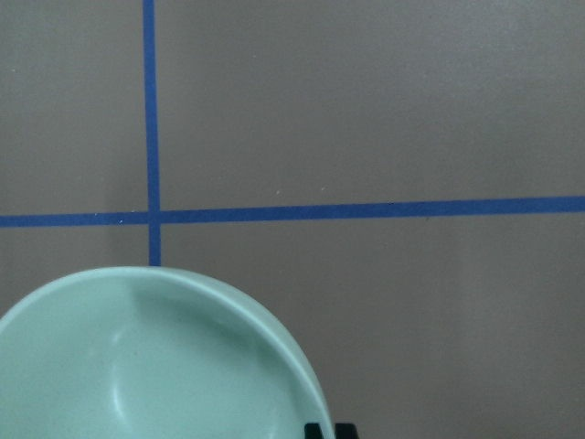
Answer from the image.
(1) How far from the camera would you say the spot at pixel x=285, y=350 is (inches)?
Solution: roughly 6.8 in
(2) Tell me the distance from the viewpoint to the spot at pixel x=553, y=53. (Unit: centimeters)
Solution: roughly 26.7 cm
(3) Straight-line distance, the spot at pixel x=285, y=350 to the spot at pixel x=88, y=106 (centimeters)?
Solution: roughly 27.9 cm
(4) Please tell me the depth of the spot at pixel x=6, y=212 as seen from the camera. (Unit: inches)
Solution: roughly 14.1 in
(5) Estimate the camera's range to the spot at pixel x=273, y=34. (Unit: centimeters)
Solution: roughly 31.0 cm
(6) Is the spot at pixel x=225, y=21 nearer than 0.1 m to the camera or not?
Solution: no
